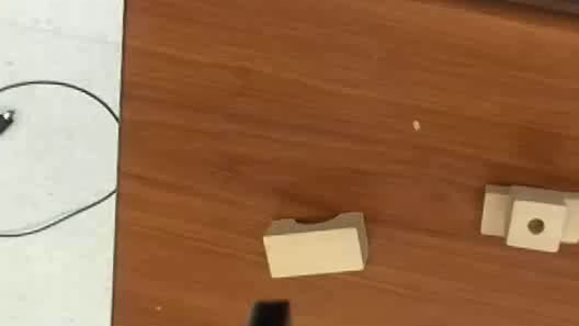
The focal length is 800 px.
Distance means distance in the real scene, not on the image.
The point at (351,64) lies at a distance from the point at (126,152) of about 16.8 cm.
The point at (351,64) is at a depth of 49.8 cm.
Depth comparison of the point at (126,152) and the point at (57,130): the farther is the point at (57,130).
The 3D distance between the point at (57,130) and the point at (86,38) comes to 18.5 cm.
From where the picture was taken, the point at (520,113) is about 48.0 cm away.
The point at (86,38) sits 146.6 cm from the camera.
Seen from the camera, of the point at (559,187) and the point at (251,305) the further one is the point at (251,305).
